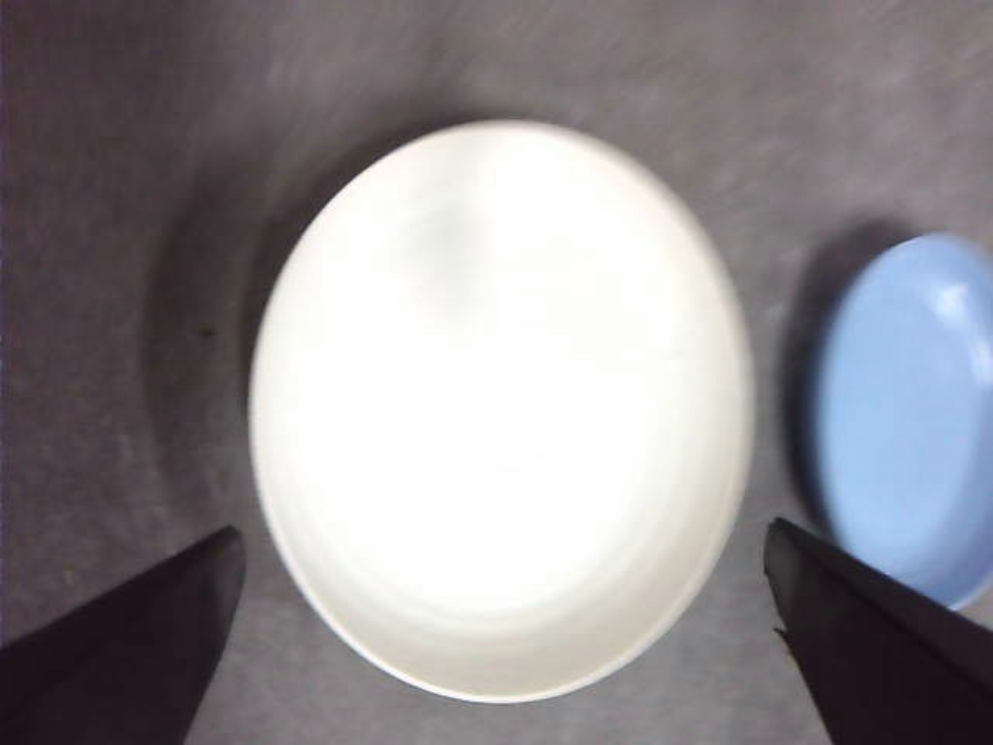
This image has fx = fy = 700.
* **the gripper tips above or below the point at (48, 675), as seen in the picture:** above
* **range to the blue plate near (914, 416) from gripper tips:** 349 mm
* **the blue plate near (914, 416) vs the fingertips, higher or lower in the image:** higher
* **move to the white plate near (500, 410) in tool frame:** 4 mm left, 39 mm down and 148 mm forward
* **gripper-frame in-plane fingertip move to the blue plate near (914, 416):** 223 mm right and 88 mm down
